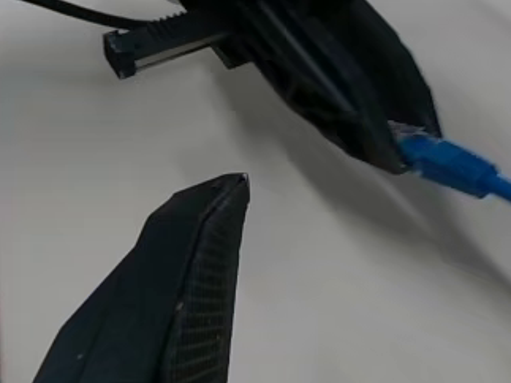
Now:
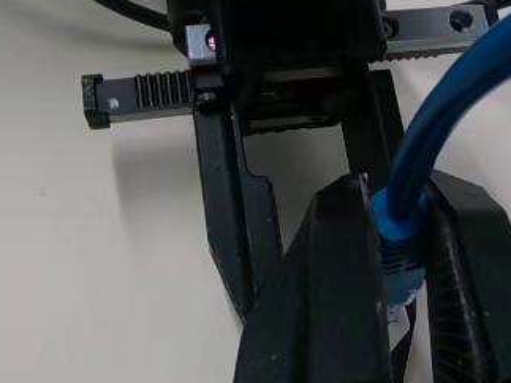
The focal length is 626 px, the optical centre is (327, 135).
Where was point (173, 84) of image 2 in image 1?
moved
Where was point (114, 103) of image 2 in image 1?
moved
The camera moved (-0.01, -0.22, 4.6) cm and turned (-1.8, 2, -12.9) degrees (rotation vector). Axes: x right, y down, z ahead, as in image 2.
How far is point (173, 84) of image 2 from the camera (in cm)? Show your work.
Match in image 1: it moved, so can't triangulate
Depth ≈ 15.0 cm
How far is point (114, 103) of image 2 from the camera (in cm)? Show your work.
Match in image 1: it moved, so can't triangulate
Depth ≈ 14.7 cm
